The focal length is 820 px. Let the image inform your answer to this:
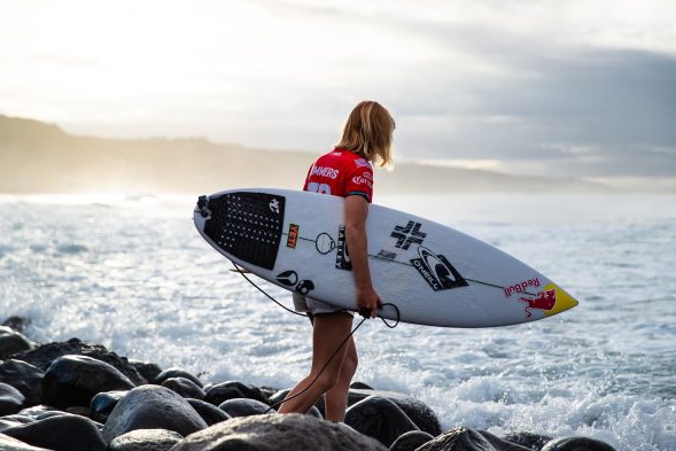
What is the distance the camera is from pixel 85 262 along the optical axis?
64.8 feet

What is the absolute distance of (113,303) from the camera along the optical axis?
13.8 m

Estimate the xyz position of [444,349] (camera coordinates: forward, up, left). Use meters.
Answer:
(10.08, -1.52, -1.31)

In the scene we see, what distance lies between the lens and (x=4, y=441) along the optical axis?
3575mm

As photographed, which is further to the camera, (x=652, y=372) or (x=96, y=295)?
(x=96, y=295)

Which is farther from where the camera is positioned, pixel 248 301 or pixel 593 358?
pixel 248 301

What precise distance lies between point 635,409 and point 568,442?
245 centimetres

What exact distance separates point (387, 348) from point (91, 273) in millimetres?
9647

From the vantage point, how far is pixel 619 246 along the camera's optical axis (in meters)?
21.5

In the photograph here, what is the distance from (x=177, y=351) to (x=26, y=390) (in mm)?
4126

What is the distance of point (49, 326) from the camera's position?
479 inches

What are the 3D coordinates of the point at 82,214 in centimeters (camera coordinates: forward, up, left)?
(3915, 55, 1219)

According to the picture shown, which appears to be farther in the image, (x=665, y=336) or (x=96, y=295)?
(x=96, y=295)

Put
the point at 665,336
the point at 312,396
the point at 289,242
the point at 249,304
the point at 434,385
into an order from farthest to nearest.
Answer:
the point at 249,304
the point at 665,336
the point at 434,385
the point at 289,242
the point at 312,396

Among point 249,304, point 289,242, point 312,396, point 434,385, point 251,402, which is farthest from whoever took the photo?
point 249,304

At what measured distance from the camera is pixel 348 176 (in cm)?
396

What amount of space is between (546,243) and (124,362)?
1900 cm

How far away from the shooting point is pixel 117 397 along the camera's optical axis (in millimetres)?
5337

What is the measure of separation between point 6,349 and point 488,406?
4.90 metres

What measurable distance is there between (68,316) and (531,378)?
7231 mm

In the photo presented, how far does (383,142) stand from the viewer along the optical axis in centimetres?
401

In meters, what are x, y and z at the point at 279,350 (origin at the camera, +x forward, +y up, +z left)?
(10.10, -1.54, 0.72)

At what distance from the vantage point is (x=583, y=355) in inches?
395
